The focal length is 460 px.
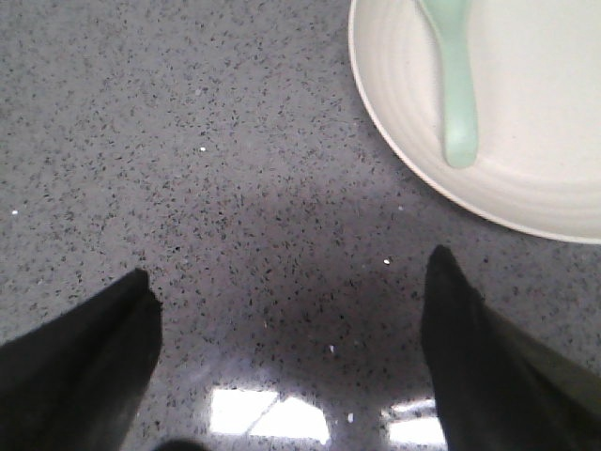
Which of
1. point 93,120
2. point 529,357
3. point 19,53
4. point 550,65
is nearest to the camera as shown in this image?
point 529,357

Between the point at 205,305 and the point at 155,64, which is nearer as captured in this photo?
the point at 205,305

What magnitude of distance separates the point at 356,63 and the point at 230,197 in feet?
0.334

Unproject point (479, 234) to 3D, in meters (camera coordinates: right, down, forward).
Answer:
(0.094, 0.016, 0.244)

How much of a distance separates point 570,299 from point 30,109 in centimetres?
33.4

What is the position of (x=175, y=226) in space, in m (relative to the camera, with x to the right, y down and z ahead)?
(-0.073, 0.013, 0.265)

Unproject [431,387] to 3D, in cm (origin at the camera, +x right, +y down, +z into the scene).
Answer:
(6.3, 8.8, 22.4)

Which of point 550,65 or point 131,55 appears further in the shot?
point 131,55

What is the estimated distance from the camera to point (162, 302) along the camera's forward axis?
25.2cm

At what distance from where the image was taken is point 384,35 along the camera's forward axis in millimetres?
271

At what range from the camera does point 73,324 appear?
8.0 centimetres

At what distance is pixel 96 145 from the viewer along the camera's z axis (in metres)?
0.287

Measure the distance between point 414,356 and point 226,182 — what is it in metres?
0.139

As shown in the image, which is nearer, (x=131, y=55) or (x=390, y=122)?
(x=390, y=122)

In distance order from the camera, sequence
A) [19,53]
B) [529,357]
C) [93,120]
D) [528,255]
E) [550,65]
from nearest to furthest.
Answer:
[529,357], [528,255], [550,65], [93,120], [19,53]

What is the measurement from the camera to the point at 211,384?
0.238 metres

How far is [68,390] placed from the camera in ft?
0.237

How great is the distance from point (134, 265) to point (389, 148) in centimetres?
15.9

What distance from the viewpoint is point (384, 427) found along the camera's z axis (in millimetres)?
221

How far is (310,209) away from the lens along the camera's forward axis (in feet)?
0.846

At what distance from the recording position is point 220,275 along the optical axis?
9.99 inches

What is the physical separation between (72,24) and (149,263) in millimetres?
181

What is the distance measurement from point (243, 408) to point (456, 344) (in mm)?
169
